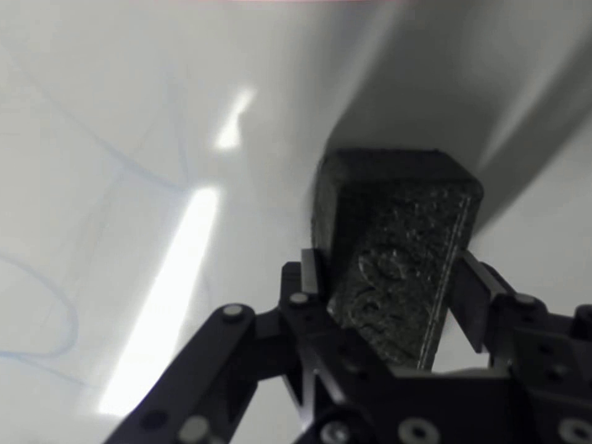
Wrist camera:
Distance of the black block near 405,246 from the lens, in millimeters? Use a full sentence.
Seen from the camera, the black block near 405,246 lies at a depth of 136 millimeters.

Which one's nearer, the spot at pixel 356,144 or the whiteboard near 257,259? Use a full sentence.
Of the whiteboard near 257,259 and the spot at pixel 356,144, the one nearer the lens is the spot at pixel 356,144.

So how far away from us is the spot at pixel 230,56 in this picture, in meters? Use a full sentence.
The camera sees the spot at pixel 230,56 at a depth of 0.136 meters.

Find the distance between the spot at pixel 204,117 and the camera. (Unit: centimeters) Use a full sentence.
In camera coordinates, the spot at pixel 204,117 has a depth of 14.6 centimeters.

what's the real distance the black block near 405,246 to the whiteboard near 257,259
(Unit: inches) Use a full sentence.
Between the black block near 405,246 and the whiteboard near 257,259, the distance is 2.6 inches.

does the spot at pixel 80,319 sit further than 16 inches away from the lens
No.

